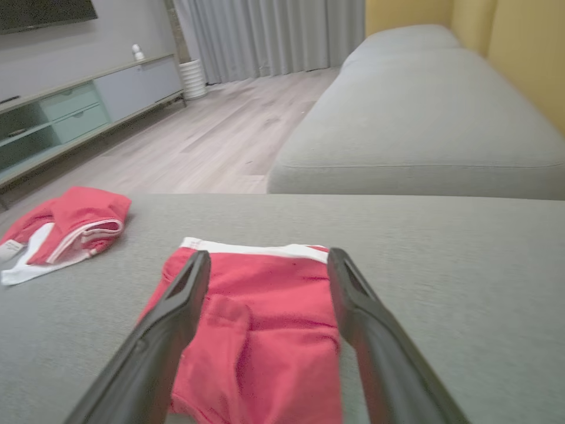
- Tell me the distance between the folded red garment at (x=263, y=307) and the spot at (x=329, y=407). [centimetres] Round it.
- 7 centimetres
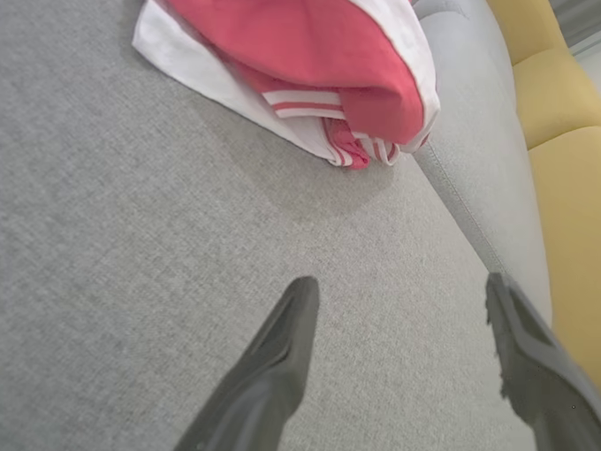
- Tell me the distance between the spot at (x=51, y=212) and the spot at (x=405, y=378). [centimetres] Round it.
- 19 centimetres
